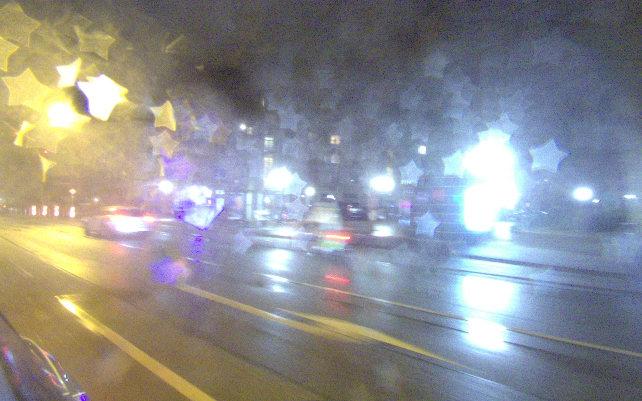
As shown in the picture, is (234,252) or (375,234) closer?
(234,252)

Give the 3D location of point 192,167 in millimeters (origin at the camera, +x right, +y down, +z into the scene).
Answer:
(-16125, -4083, 43515)

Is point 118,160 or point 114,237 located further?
point 118,160

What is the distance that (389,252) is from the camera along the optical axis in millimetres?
12548

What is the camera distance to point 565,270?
8822mm

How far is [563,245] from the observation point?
1235 cm

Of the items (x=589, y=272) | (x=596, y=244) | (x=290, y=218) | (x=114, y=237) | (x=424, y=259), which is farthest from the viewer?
(x=290, y=218)

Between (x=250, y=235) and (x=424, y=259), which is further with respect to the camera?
(x=250, y=235)

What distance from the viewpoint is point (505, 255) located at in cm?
1062

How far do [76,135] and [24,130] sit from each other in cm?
709

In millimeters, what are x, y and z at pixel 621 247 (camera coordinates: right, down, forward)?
(10590, 1610, 11555)

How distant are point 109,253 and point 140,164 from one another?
42.1 m

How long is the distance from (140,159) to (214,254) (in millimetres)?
43878

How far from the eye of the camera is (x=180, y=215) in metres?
36.4

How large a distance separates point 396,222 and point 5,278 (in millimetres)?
31369

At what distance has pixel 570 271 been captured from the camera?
28.4 ft

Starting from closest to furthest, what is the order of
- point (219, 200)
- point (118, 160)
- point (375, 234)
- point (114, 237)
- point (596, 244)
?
point (596, 244) < point (114, 237) < point (375, 234) < point (219, 200) < point (118, 160)

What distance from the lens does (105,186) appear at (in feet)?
195

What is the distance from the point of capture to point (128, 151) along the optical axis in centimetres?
5018

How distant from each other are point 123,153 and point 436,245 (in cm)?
5246

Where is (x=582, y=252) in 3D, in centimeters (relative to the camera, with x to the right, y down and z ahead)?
(840, 164, 1052)

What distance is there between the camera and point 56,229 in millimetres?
33083

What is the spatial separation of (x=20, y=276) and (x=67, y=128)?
63977mm
